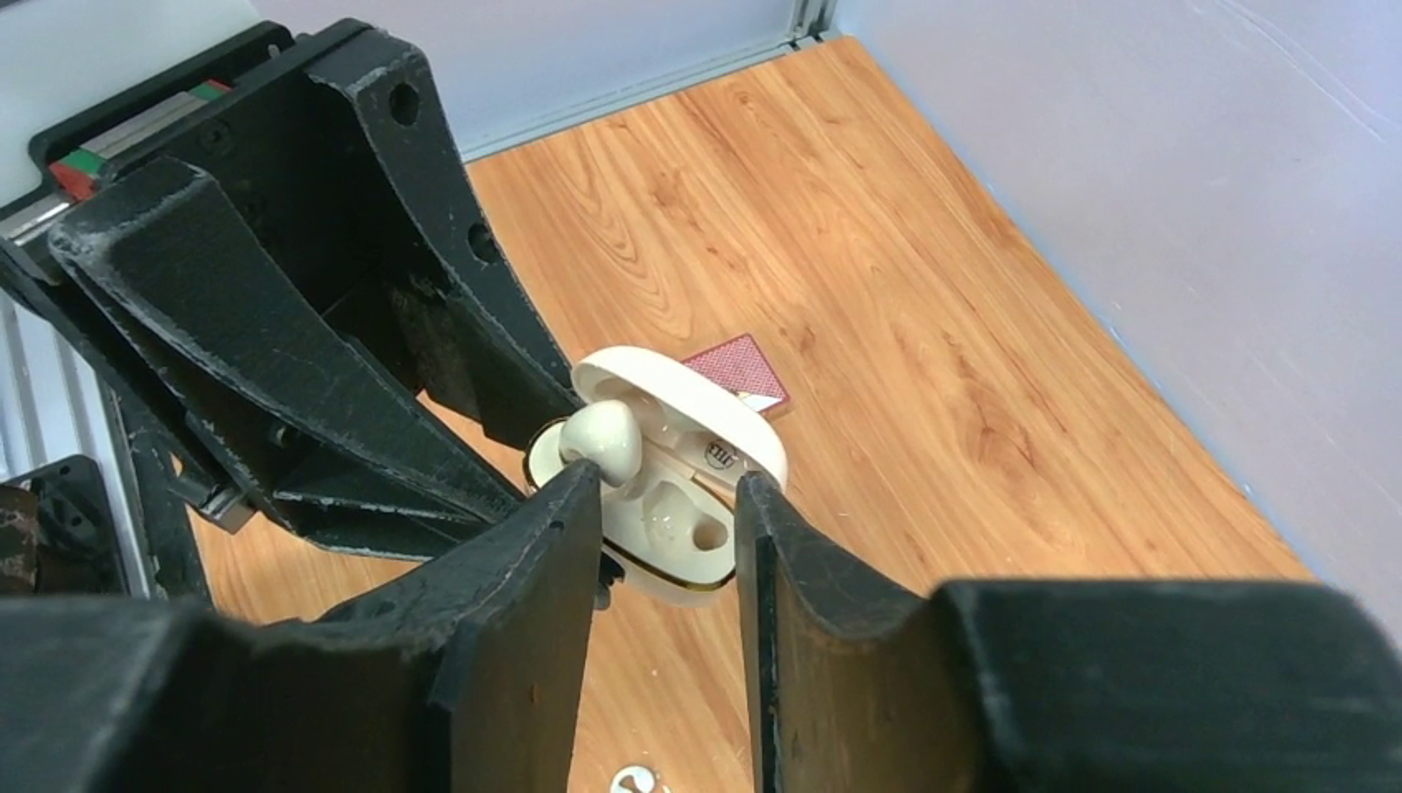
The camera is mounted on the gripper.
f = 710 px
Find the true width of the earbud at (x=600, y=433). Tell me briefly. Approximately 1.7cm.
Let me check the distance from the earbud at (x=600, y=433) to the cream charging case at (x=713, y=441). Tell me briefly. Looks like 2.3cm.
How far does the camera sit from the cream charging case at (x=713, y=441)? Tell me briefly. Maybe 14.6cm.
